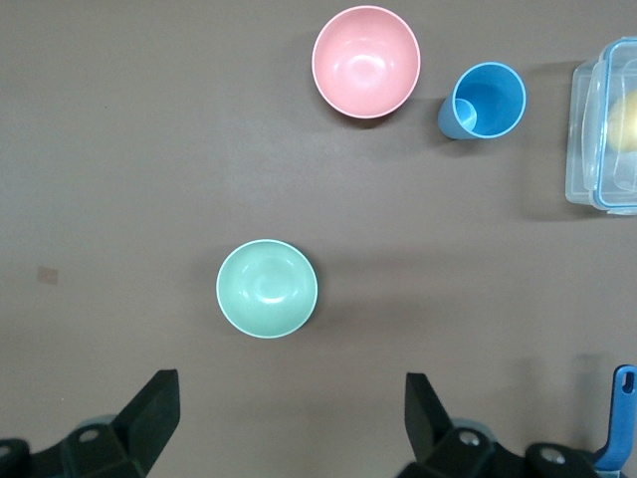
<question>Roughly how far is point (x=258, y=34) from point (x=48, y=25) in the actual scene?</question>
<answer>291 mm.</answer>
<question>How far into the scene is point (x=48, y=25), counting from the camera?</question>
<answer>528 mm.</answer>
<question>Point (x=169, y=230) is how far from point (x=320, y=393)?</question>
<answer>333 mm.</answer>
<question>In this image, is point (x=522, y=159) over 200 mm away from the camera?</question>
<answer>Yes.</answer>
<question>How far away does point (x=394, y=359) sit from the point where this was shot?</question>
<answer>577 mm.</answer>
